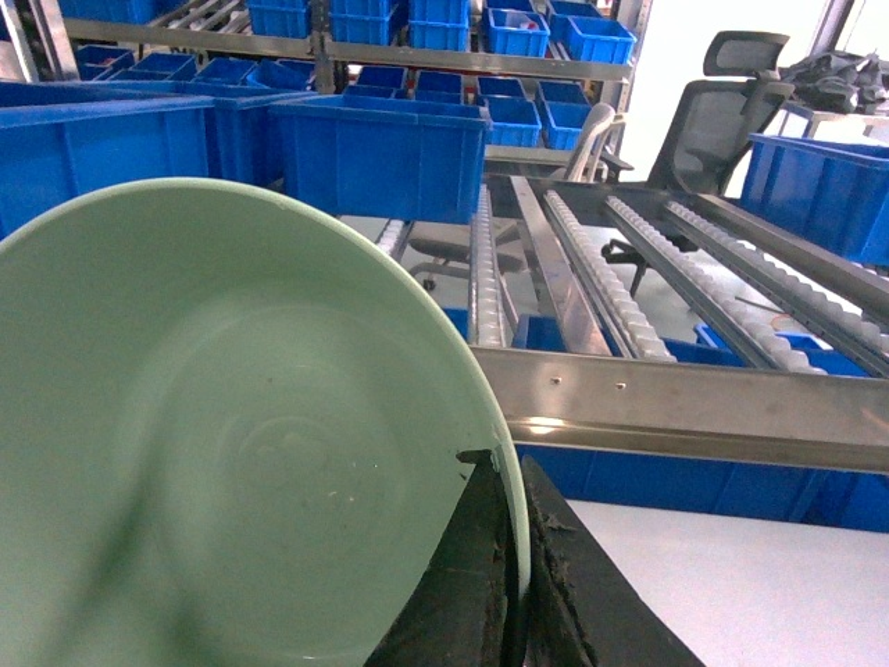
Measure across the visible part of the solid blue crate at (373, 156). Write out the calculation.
True size ≈ 31.3 cm
Edges: (286, 151), (482, 164)
Apparent size = √((482 − 286)² + (164 − 151)²) = 196 px
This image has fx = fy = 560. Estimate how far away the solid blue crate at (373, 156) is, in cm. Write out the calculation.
Distance = focal length × true size / apparent size = 560 × 31.3 / 196 = 89.4 cm
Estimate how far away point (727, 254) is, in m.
1.02
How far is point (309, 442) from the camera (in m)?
0.13
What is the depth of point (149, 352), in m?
0.13
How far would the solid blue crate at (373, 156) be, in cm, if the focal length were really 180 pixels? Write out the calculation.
Distance = focal length × true size / apparent size = 180 × 31.3 / 196 = 28.7 cm
